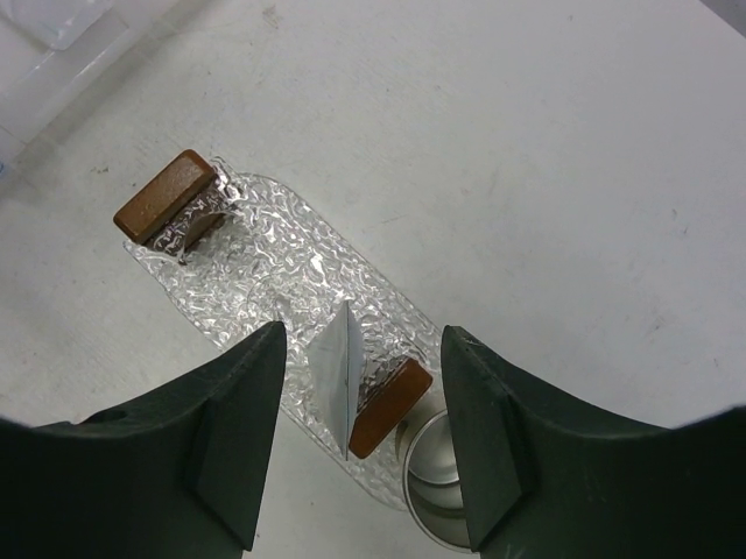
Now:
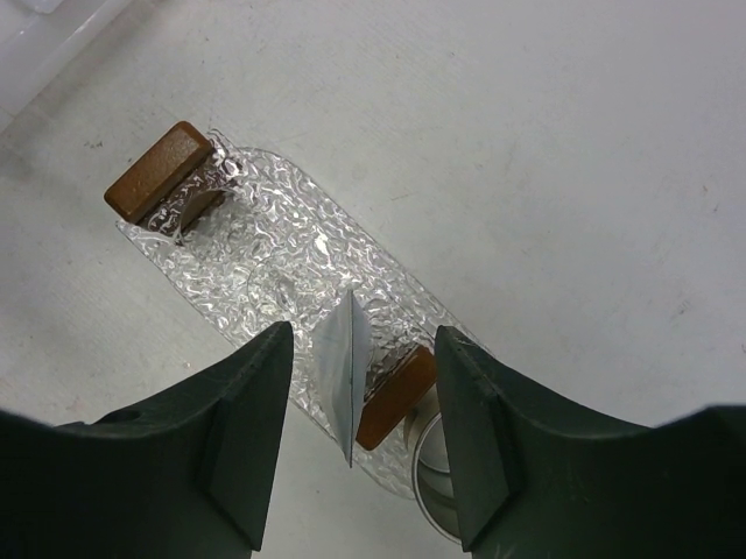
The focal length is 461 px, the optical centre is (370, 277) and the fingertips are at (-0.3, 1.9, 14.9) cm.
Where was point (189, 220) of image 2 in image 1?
[191, 242]
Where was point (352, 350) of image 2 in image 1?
[347, 355]
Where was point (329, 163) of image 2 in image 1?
[323, 188]
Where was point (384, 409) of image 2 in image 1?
[375, 419]
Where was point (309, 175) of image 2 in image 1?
[304, 199]
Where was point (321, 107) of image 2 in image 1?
[315, 136]
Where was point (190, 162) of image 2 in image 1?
[194, 187]
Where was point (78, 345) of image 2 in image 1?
[80, 362]
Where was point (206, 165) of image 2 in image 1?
[210, 190]
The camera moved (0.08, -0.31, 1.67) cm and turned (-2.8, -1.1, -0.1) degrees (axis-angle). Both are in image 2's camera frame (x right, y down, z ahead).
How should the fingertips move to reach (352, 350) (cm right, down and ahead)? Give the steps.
Same point in image 1: (347, 355)
Lens distortion: small
Without the rotation = (347, 355) rotated by (2.8, 1.1, 0.1) degrees = (356, 332)
Parallax in y = 332 - 350 = -18 px
Pixels from centre = 332 - 277 = 55 px
Depth = (focal length × move down - pixels from centre × move ahead) / parallax = (461 × (-0.31) - 55 × 1.67) / (-18) = (-142.91 - 91.85) / (-18) = -234.76 / (-18) = 13.0 cm
Right of the camera = (x - centre x) × depth / focal length = (352 - 370) × 13.0 / 461 = -0.5 cm
Down from the camera = (y - centre y) × depth / focal length = (350 - 277) × 13.0 / 461 = 2.1 cm
Offset = (right, down, depth) - fingertips = (-0.5, 2.1, 13.0) - (-0.3, 1.9, 14.9) = (-0.2, 0.2, -1.9) cm
Would the fingertips close on that exact spot? maybe
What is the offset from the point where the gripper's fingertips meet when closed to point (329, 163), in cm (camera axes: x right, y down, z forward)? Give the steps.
Same point in image 1: (323, 188)
Lens distortion: small
Without the rotation = (323, 188) rotated by (2.8, 1.1, 0.1) degrees = (332, 164)
Parallax in x = 332 - 329 = 3 px, too small to triangulate
Depth ≈ 32.2 cm
Right of the camera = (x - centre x) × depth / focal length = (329 - 370) × 32.2 / 461 = -2.9 cm
Down from the camera = (y - centre y) × depth / focal length = (163 - 277) × 32.2 / 461 = -8.0 cm
Offset = (right, down, depth) - fingertips = (-2.9, -8.0, 32.2) - (-0.3, 1.9, 14.9) = (-2.6, -9.9, 17.3) cm
Would the fingertips close on that exact spot? no
